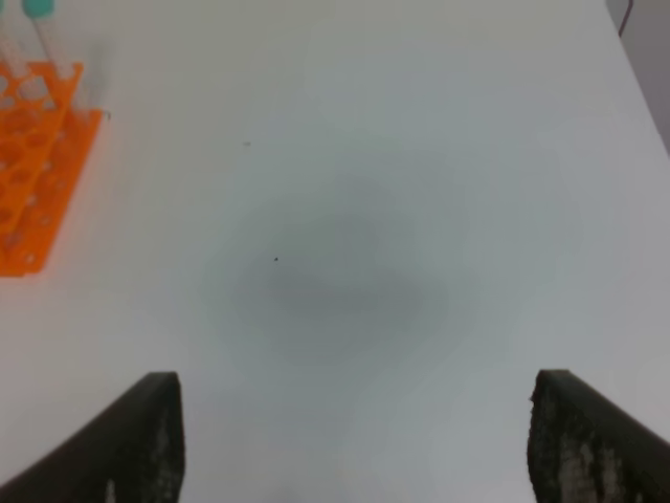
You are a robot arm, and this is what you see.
- depth offset the spot at <372, 182> relative to the spot at <424, 375>: 10.1 cm
- deeper object, the spot at <263, 112> vs the spot at <412, 302>: the spot at <263, 112>
- direct distance the spot at <263, 112>–the rack near <37, 157>: 18.8 cm
